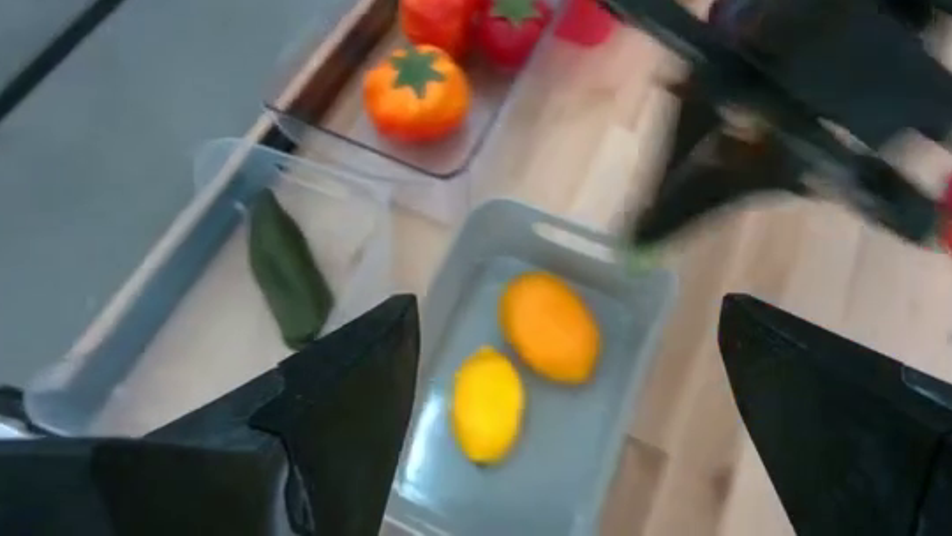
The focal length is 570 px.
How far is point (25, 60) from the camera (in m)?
1.570
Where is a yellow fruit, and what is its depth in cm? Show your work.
Position in the image: (552, 334)
Edges: (514, 281), (587, 376)
Apparent size = √((587 − 514)² + (376 − 281)²) = 120 px
Real size ≈ 7.6 cm
Distance = focal length × real size ÷ apparent size = 570 × 7.6 ÷ 120 = 36.1 cm
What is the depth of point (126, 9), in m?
1.659
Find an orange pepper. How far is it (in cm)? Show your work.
Position in the image: (415, 87)
Edges: (365, 107), (466, 82)
Apparent size = √((466 − 365)² + (107 − 82)²) = 104 px
Real size ≈ 8.0 cm
Distance = focal length × real size ÷ apparent size = 570 × 8.0 ÷ 104 = 43.8 cm
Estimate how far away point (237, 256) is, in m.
0.433
